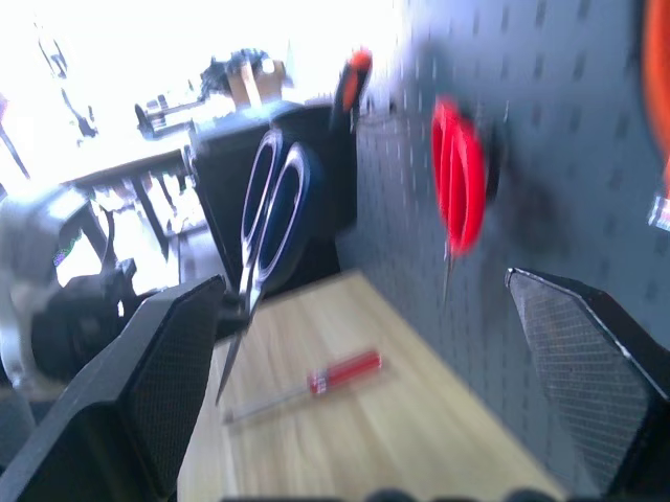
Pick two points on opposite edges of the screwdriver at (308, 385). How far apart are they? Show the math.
True size ≈ 18.0 cm
Opposite edges: (224, 418), (381, 358)
Size in the image = sqrt((381 - 224)^2 + (418 - 358)^2) = 168 px
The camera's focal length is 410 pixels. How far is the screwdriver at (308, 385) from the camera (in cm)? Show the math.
Distance from the camera = focal length * true size / size in the image = 410 * 18.0 / 168 = 43.9 cm
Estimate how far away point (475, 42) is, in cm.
23.7
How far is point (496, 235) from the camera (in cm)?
27.9
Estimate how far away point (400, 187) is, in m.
0.41
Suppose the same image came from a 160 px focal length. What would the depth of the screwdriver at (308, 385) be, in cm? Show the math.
Distance from the camera = focal length * true size / size in the image = 160 * 18.0 / 168 = 17.1 cm
